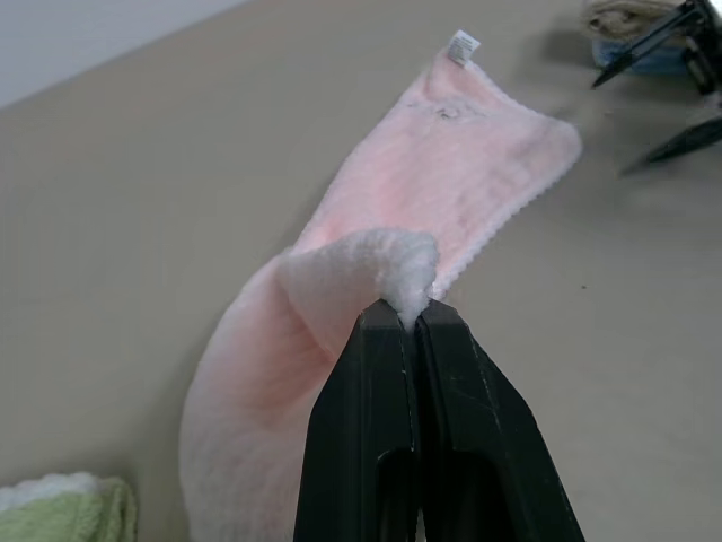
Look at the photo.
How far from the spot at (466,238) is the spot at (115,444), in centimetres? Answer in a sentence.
The straight-line distance between the spot at (115,444) and the spot at (466,238) is 22.6 cm.
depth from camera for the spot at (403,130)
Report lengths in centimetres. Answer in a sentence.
The camera is separated from the spot at (403,130) by 35.7 cm.
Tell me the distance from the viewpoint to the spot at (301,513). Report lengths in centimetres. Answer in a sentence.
The z-distance from the camera to the spot at (301,513) is 5.4 cm.
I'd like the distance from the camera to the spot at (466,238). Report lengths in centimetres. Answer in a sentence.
The camera sees the spot at (466,238) at a depth of 28.1 cm.
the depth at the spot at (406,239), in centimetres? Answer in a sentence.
The z-distance from the camera to the spot at (406,239) is 9.8 cm.
